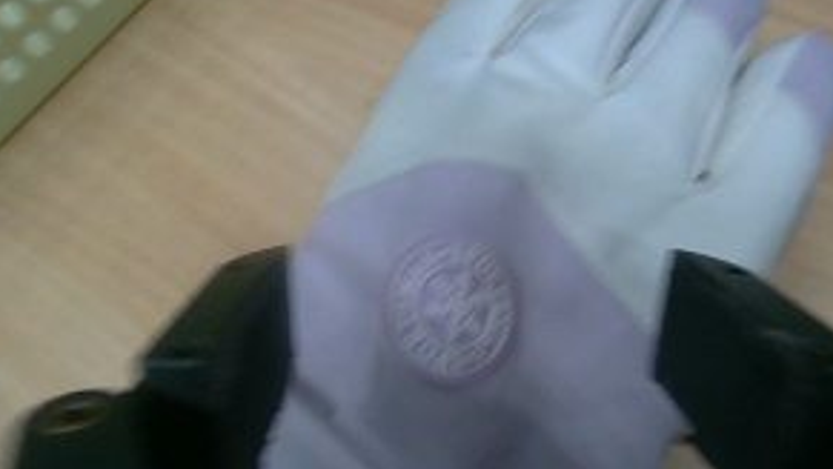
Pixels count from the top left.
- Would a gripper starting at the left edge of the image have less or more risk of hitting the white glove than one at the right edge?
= less
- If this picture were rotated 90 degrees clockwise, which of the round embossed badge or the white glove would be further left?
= the round embossed badge
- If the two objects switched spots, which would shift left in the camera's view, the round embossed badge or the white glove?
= the white glove
